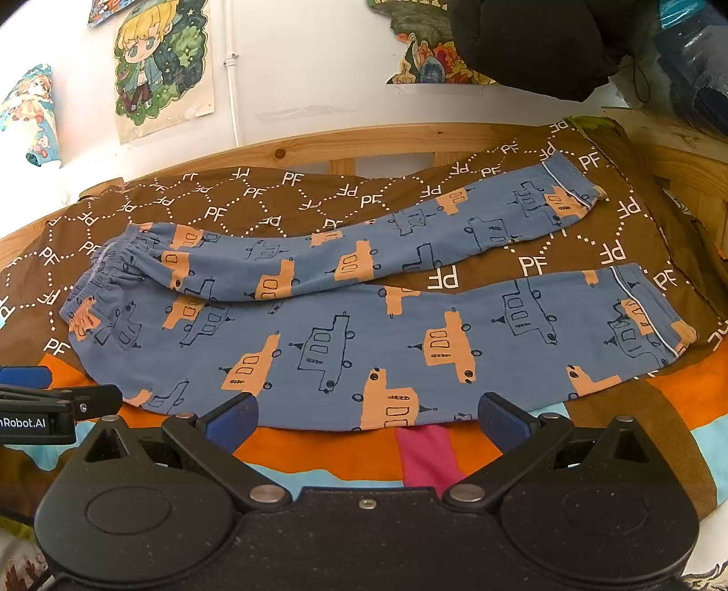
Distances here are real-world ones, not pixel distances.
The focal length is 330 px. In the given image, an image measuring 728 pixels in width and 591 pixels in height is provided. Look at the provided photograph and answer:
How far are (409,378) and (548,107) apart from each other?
0.68 meters

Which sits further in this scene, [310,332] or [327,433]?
[310,332]

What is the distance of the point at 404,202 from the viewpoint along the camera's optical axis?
513mm

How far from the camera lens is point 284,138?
0.56 m

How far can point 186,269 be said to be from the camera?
0.38 m

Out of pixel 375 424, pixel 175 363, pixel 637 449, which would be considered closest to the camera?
pixel 637 449

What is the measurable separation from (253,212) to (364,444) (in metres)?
0.43

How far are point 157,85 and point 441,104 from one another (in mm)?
623

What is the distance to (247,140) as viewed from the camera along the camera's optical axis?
0.60 metres

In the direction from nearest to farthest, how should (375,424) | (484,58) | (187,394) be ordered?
(375,424), (187,394), (484,58)

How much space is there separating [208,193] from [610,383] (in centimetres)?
61.8

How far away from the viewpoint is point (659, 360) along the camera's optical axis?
20.7 centimetres

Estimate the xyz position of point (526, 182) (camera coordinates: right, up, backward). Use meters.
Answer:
(0.220, 0.183, -0.413)

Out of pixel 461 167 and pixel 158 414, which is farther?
pixel 461 167

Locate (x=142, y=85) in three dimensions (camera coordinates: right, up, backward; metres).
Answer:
(-0.510, 0.517, -0.510)

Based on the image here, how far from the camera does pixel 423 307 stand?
34.8 centimetres

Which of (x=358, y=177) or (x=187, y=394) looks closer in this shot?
(x=187, y=394)

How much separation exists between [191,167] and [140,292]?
0.34m

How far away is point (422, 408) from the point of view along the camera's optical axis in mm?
242

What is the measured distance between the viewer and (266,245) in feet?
1.54

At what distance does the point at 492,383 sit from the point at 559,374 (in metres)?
0.06

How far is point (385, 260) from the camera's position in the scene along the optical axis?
1.224 feet

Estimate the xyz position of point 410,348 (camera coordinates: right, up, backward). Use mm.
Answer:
(39, -31, -309)
